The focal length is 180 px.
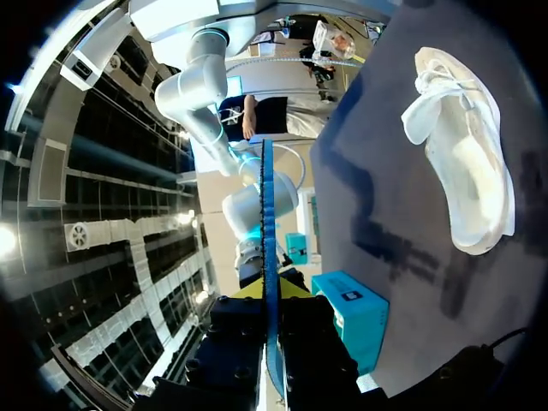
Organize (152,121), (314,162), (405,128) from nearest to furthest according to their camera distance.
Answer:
(405,128)
(314,162)
(152,121)

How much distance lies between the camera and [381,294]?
0.404 meters

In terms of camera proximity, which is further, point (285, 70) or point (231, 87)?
point (285, 70)

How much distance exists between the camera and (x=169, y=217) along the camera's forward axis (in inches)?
193.98

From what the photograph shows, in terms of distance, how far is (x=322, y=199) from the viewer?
92.3 centimetres

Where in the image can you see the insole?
(268, 248)

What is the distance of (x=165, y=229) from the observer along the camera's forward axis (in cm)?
468.7

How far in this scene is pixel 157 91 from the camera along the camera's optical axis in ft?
1.020

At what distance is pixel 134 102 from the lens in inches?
114.84

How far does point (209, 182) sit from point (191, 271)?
4.735 meters

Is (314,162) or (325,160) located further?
(314,162)

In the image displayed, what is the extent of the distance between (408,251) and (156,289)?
18.062 feet

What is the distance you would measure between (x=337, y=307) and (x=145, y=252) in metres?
4.896

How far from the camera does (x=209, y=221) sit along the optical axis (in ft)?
7.493

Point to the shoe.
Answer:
(467,163)

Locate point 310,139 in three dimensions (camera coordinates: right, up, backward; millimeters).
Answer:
(481, 893, -2133)

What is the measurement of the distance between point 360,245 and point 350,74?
197.4cm

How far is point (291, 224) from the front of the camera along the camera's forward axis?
2325mm

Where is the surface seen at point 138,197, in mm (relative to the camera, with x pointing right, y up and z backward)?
(-3393, 316, -3669)
